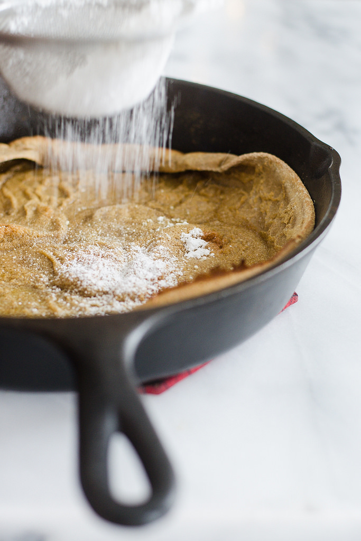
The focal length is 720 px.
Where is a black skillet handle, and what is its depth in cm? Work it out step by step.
Position in the image: (94, 441)
Edge pixels: (96, 363), (140, 523)
Size in pixels = √((140 - 96)² + (523 - 363)²) = 166 px
Real size ≈ 9.0 cm
Distance = focal length × real size / size in pixels = 720 × 9.0 / 166 = 39.0 cm
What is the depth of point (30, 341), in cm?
42.7
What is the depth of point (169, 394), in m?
0.508
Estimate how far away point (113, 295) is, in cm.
56.3
